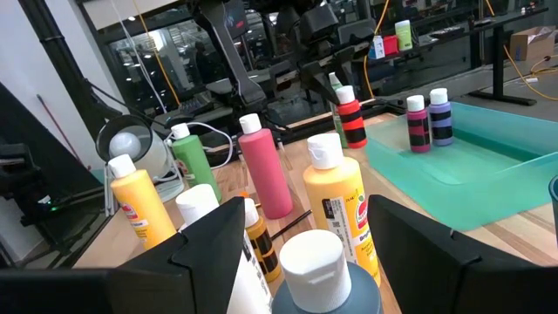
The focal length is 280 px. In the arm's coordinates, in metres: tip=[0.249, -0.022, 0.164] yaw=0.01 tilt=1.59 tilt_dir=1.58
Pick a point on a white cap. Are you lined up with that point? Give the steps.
White cap: pixel (312, 260)
Where the gripper would land if it went straight down: (324, 245)
Error right in the image ≈ -0.005 m
Error up in the image ≈ -0.006 m
Image right, in the arm's axes = (cos(yaw), sin(yaw)) = (cos(0.01), sin(0.01)) = (1.000, 0.010)
Image up, in the arm's axes = (-sin(yaw), cos(yaw)) = (-0.010, 1.000)
Move = error right · image right + error up · image up = -0.005 · (1.000, 0.010) + (-0.006) · (-0.010, 1.000) = (-0.005, -0.006) m
Goal = tip + move = (0.249, -0.022) + (-0.005, -0.006) = (0.244, -0.028) m
Distance to move = √((-0.005)² + (-0.006)²) = 0.008 m
Lined up (within 0.02 m)? 0.008 < 0.02, so yes
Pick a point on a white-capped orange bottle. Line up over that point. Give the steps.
White-capped orange bottle: pixel (332, 175)
Where the gripper would land if it went straight down: (324, 245)
Error right in the image ≈ 0.016 m
Error up in the image ≈ 0.112 m
Image right, in the arm's axes = (cos(yaw), sin(yaw)) = (cos(0.01), sin(0.01)) = (1.000, 0.010)
Image up, in the arm's axes = (-sin(yaw), cos(yaw)) = (-0.010, 1.000)
Move = error right · image right + error up · image up = 0.016 · (1.000, 0.010) + 0.112 · (-0.010, 1.000) = (0.015, 0.112) m
Goal = tip + move = (0.249, -0.022) + (0.015, 0.112) = (0.264, 0.090) m
Distance to move = √(0.015² + 0.112²) = 0.113 m
Lined up already (within 0.02 m)? 0.113 ≥ 0.02, so no
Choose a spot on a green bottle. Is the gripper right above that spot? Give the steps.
Green bottle: pixel (188, 153)
Where the gripper would land if it went straight down: (324, 245)
Error right in the image ≈ -0.206 m
Error up in the image ≈ 0.378 m
Image right, in the arm's axes = (cos(yaw), sin(yaw)) = (cos(0.01), sin(0.01)) = (1.000, 0.010)
Image up, in the arm's axes = (-sin(yaw), cos(yaw)) = (-0.010, 1.000)
Move = error right · image right + error up · image up = -0.206 · (1.000, 0.010) + 0.378 · (-0.010, 1.000) = (-0.210, 0.376) m
Goal = tip + move = (0.249, -0.022) + (-0.210, 0.376) = (0.039, 0.354) m
Distance to move = √((-0.210)² + 0.376²) = 0.431 m
Lined up (within 0.02 m)? 0.431 ≥ 0.02, so no
